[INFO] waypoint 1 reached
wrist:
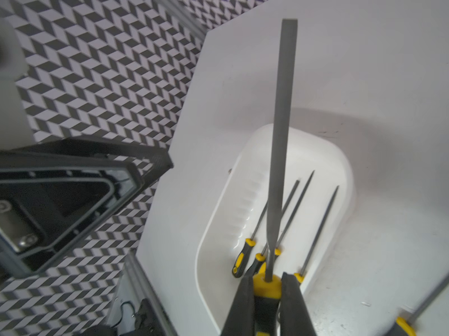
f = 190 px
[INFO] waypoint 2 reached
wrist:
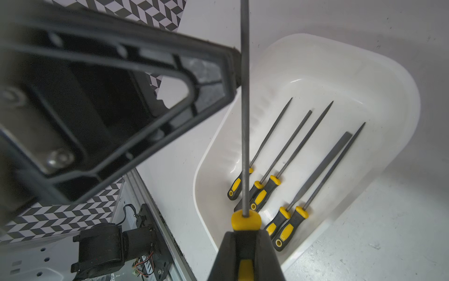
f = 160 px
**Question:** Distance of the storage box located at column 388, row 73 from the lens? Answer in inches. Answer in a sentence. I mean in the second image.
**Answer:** The z-distance from the camera to the storage box located at column 388, row 73 is 4.8 inches.

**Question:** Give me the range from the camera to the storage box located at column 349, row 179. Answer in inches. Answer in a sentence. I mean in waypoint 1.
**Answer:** Measured from the camera, the storage box located at column 349, row 179 is 6.2 inches away.

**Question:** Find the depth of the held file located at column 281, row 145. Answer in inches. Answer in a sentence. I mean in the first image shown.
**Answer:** Along the camera's viewing axis, the held file located at column 281, row 145 is 3.1 inches out.

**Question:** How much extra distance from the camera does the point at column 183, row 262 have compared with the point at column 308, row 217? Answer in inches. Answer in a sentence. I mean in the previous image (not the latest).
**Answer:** The depth gap between the point at column 308, row 217 and the farther point at column 183, row 262 is 6.7 inches.

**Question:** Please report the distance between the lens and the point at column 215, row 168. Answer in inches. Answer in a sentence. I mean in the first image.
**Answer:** Looking through the camera, the point at column 215, row 168 is about 15.6 inches away.

